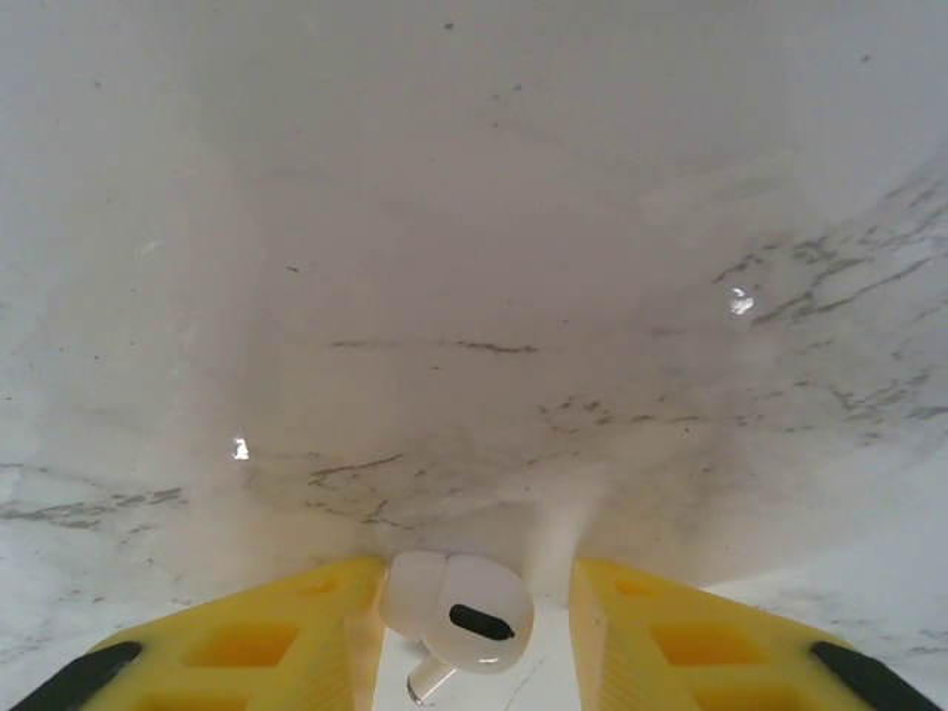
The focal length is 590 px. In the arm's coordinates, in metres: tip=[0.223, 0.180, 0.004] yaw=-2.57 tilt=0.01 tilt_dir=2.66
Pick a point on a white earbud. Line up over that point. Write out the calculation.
White earbud: at (456, 608)
Spot straight below the gripper: (476, 582)
Error right in the picture ≈ -0.003 m
Error up in the picture ≈ 0.003 m
Picture right, in the arm's axes = (cos(yaw), sin(yaw)) = (cos(-2.57), sin(-2.57)) = (-0.841, -0.541)
Picture up, in the arm's axes = (-sin(yaw), cos(yaw)) = (0.541, -0.841)
Move = error right · picture right + error up · picture up = -0.003 · (-0.841, -0.541) + 0.003 · (0.541, -0.841) = (0.004, -0.001) m
New position = tip + move = (0.223, 0.180) + (0.004, -0.001) = (0.227, 0.179) m
Distance to move = √(0.004² + (-0.001)²) = 0.004 m
Lined up to begin with (within 0.02 m)? 0.004 < 0.02, so yes
